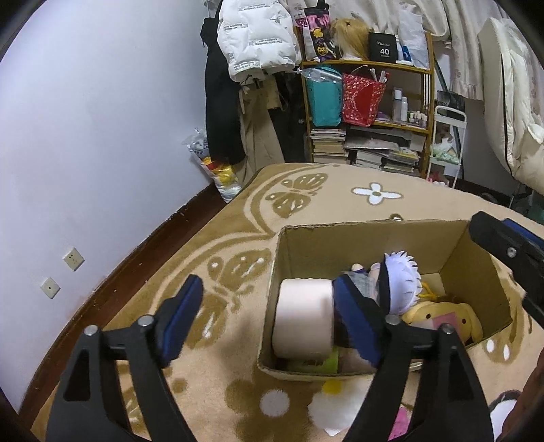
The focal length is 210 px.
Which lies at a shorter distance from the camera: the cardboard box located at [357, 234] or the surface at [114, 275]? If it isn't there, say skip.
The cardboard box located at [357, 234]
If I'm looking through this camera, how far away is the surface at [195, 103]?
Around 101.6 centimetres
Locate a tan patterned rug and estimate the distance from the camera (cm). If it isn't there, say skip.
[323, 197], 43.7 centimetres
